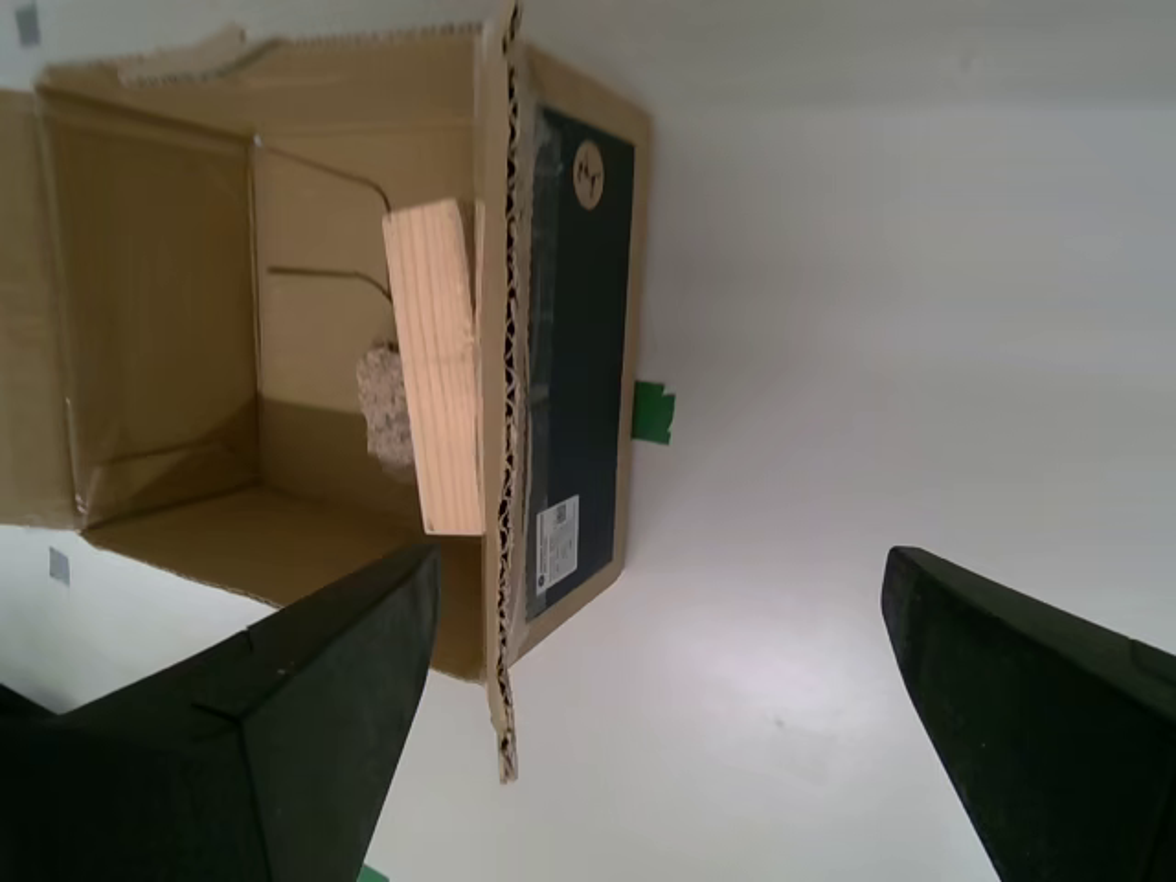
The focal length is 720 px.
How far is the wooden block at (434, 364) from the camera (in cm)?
27.1
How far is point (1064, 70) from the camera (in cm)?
22.4
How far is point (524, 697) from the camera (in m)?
0.366
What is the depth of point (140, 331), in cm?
34.3
